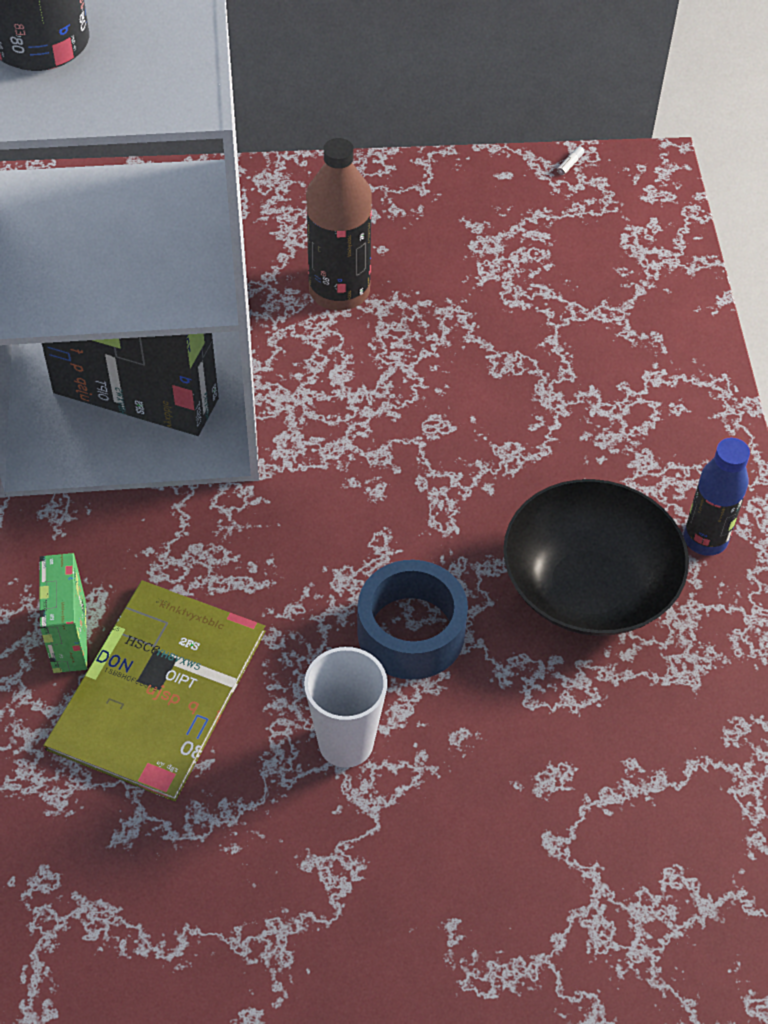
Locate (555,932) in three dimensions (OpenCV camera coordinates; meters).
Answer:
(0.143, 0.351, 1.357)

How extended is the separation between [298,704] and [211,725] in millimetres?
82

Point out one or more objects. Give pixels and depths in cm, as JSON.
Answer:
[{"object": "bowl", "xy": [596, 557], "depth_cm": 157.0}]

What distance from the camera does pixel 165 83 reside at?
1280 mm

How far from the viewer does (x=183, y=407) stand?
1609 millimetres

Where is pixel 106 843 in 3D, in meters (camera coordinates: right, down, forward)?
(-0.238, 0.285, 1.395)

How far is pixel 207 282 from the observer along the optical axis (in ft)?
4.792

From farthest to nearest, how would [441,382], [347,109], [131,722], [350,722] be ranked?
1. [347,109]
2. [441,382]
3. [131,722]
4. [350,722]

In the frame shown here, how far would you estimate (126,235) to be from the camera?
1.493 metres

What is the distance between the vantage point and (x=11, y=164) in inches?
73.85

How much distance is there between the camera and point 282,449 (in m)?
1.644

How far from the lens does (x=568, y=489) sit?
156.3 cm

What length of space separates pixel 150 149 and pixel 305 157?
32.3cm

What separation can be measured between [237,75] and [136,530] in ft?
2.385

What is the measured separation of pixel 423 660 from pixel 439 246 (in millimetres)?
552

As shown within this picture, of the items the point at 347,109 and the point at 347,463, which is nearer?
the point at 347,463

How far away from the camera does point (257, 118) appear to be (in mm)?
2096

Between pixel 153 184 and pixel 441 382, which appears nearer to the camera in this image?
pixel 153 184
